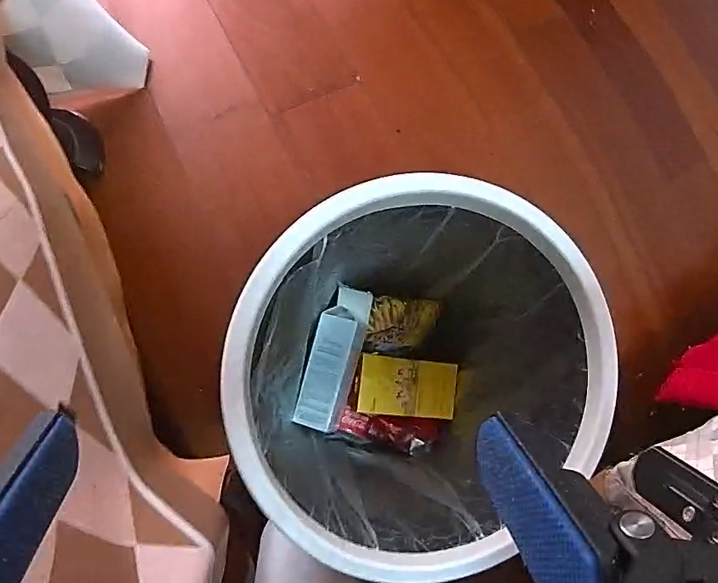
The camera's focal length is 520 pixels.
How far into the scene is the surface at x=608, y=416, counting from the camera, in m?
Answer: 0.306 m
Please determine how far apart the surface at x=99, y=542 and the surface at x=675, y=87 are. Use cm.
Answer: 92.4 cm
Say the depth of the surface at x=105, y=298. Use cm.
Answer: 26.4 cm
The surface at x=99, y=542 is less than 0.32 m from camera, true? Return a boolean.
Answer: true
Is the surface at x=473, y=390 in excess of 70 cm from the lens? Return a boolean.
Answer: false
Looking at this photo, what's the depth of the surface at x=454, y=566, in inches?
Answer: 10.9 in
